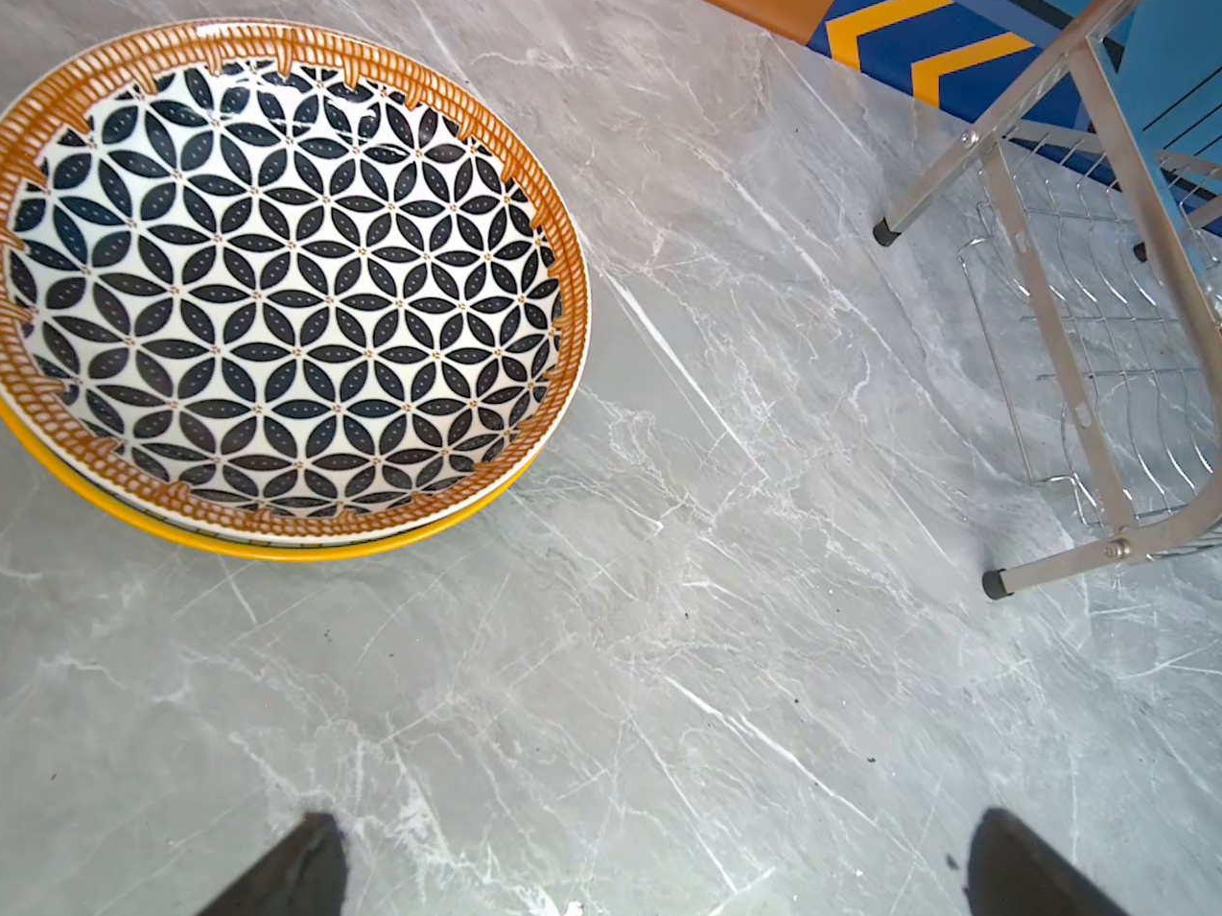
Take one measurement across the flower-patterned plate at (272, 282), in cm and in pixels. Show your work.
Physical span ≈ 20.6 cm
Opposite edges: (272, 22), (272, 557)
Span in the image = 557 - 22 = 535 px
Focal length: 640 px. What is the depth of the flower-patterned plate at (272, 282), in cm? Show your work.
Distance = focal length · physical span / span in the image = 640 · 20.6 / 535 = 24.6 cm
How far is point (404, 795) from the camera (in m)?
0.239
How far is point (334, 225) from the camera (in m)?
0.280
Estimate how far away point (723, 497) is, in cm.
33.2
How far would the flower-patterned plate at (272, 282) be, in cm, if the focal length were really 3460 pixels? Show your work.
Distance = focal length · physical span / span in the image = 3460 · 20.6 / 535 = 133.2 cm
